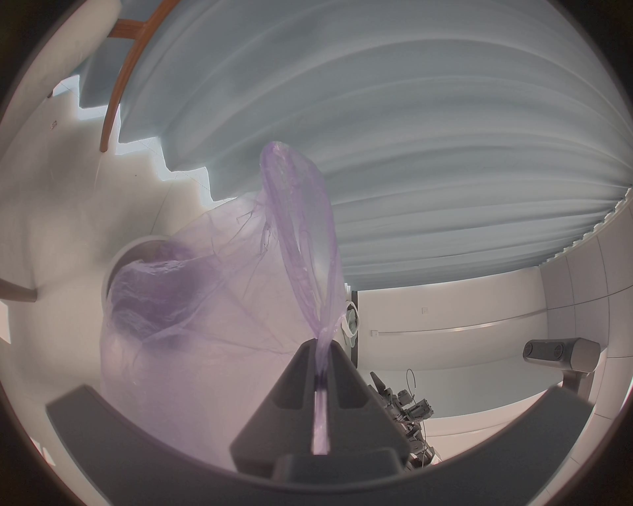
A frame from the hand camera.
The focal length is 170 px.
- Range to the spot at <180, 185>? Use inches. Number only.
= 19
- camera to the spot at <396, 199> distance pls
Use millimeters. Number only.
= 573
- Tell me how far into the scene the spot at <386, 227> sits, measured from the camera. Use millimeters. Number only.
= 743
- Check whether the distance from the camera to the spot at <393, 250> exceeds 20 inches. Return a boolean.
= True
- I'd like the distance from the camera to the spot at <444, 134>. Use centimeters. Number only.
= 32
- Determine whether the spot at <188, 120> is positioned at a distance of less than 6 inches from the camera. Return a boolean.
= False
